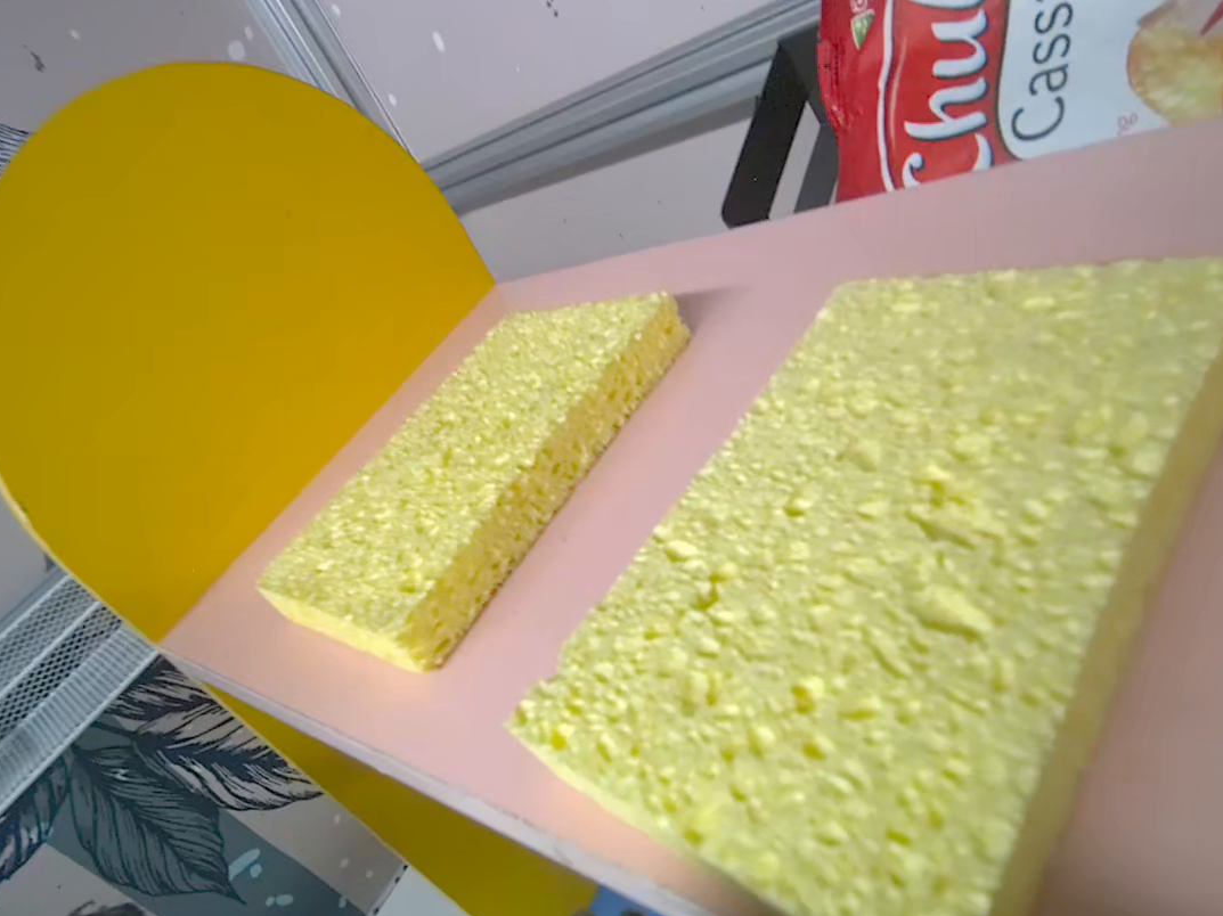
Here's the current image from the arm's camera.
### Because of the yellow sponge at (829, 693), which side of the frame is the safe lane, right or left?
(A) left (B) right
(A) left

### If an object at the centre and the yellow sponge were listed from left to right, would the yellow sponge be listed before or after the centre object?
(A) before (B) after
(B) after

